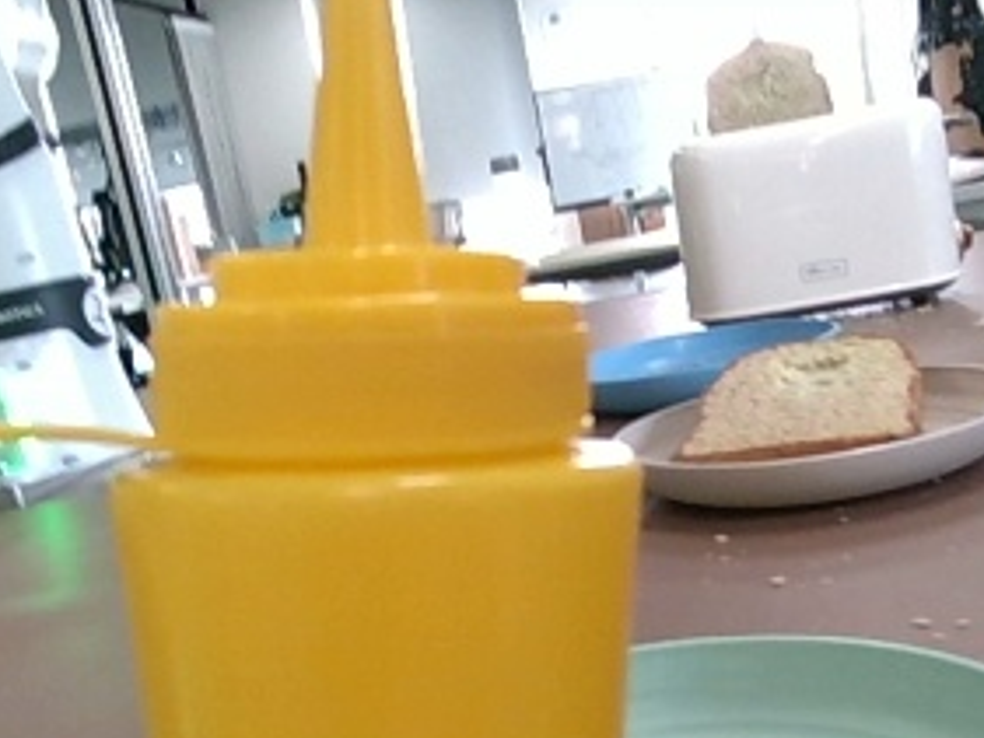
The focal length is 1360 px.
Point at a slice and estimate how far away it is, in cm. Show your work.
Pixel: (824, 393)
Edges: (703, 412), (918, 383)
Span in pixels = √((918 - 703)² + (412 - 383)²) = 217 px
Physical span ≈ 10.6 cm
Distance = focal length · physical span / span in pixels = 1360 · 10.6 / 217 = 66.4 cm
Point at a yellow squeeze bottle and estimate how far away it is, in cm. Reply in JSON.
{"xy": [379, 533], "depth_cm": 8.9}
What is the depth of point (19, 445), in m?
1.02
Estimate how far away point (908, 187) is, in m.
1.08
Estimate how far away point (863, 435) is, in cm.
61.0
